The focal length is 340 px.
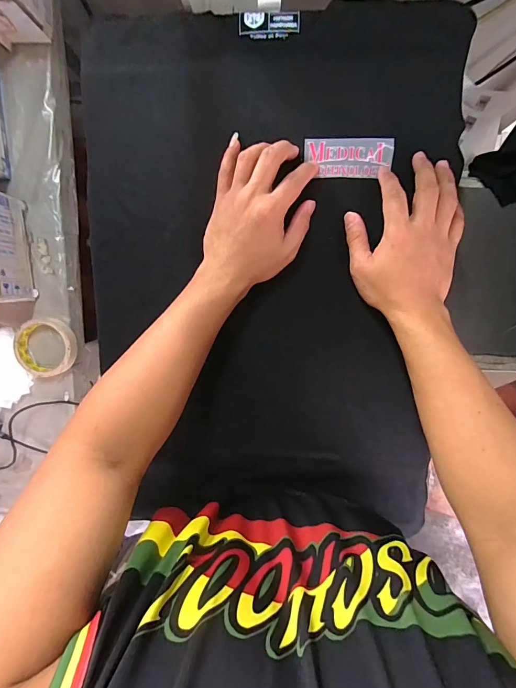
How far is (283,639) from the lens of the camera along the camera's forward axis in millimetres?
203

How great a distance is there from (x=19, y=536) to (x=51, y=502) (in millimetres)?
26

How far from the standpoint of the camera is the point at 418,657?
0.189 meters

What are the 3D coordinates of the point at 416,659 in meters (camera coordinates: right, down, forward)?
(0.088, 0.176, 0.188)

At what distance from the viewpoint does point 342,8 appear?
0.364 metres

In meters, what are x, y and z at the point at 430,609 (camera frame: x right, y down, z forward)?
(0.115, 0.177, 0.225)

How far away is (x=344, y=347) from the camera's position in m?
0.403

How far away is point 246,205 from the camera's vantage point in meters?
0.338

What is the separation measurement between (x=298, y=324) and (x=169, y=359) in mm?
158

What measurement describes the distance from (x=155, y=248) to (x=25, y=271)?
0.895 feet

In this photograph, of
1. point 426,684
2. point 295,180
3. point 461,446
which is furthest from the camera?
point 295,180

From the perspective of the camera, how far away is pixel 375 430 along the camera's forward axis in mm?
409

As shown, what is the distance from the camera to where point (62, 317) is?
0.555 metres

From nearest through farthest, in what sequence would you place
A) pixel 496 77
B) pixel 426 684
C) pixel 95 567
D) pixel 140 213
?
pixel 426 684 → pixel 95 567 → pixel 140 213 → pixel 496 77

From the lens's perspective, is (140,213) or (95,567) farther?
(140,213)

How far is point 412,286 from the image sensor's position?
1.103 ft

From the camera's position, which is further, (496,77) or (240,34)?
(496,77)

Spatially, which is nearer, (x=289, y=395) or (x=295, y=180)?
(x=295, y=180)

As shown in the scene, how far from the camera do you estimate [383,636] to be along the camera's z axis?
203 mm

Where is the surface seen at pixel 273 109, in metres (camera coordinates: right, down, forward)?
(0.017, -0.253, 0.373)

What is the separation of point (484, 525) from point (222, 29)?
54.9 centimetres

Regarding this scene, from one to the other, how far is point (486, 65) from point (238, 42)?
73.7 centimetres

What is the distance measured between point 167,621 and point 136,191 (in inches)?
15.55
